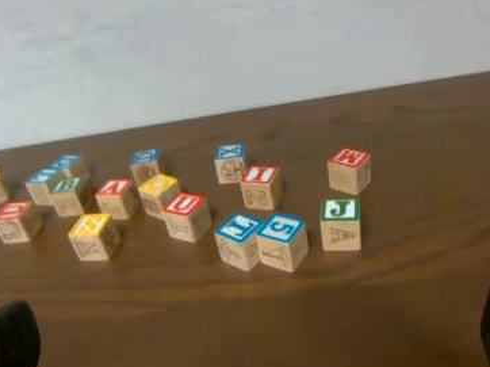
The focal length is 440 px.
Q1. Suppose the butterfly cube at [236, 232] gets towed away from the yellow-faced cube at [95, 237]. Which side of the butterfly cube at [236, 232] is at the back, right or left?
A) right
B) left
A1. B

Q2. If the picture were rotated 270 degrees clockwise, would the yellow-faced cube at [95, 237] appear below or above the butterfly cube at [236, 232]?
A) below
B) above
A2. A

